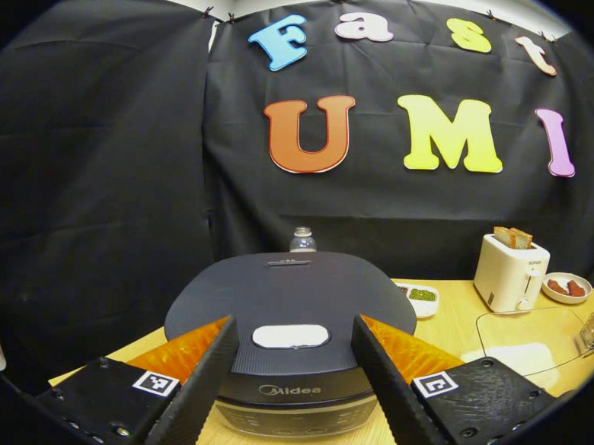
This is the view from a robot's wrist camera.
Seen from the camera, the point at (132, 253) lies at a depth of 25.6 inches.
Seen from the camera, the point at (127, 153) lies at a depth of 24.3 inches.
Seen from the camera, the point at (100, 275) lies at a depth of 22.0 inches.
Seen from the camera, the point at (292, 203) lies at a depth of 31.8 inches.
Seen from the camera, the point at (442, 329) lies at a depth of 14.7 inches.
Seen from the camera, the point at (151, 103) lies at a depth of 25.4 inches.
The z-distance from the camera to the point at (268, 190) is 32.5 inches.
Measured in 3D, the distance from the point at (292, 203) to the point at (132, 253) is 22.6 inches.
